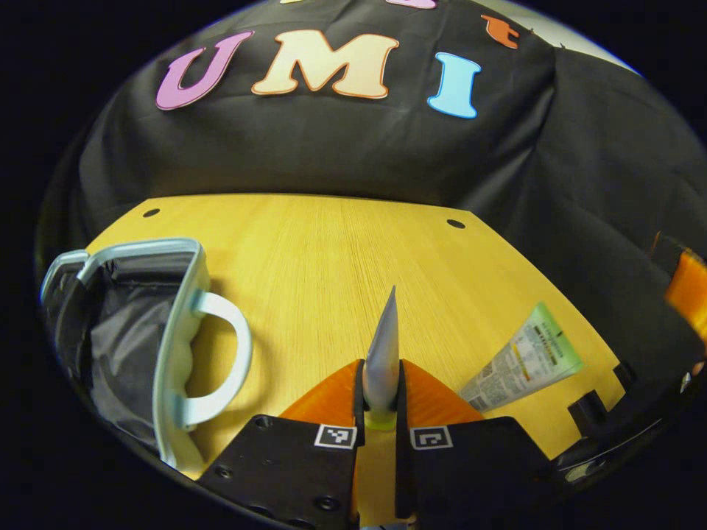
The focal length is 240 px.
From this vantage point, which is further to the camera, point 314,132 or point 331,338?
point 314,132

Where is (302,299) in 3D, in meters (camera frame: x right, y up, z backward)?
(-0.066, -0.050, -0.293)

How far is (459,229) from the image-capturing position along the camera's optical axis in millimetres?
583

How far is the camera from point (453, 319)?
297 mm

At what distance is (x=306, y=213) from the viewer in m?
0.536

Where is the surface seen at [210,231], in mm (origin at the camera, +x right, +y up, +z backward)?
(-292, 77, -412)

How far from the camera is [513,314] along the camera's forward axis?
31.1cm

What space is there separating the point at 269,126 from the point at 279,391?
63.6cm

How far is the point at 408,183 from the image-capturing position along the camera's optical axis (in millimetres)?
656

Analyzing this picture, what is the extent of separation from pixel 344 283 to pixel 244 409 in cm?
23.0

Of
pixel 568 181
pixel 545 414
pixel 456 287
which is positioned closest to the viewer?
pixel 545 414

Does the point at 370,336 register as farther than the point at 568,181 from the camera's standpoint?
No

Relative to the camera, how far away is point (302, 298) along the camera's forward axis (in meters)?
0.295

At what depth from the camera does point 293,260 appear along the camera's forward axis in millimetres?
367

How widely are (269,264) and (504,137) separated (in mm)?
819

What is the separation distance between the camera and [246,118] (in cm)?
45.3

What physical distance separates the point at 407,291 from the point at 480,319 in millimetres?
121

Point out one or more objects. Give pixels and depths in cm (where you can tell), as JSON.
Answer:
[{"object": "suitcase", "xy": [135, 346]}, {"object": "small grey tube", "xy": [383, 353]}, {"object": "table", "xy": [327, 250], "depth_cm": 40.3}]
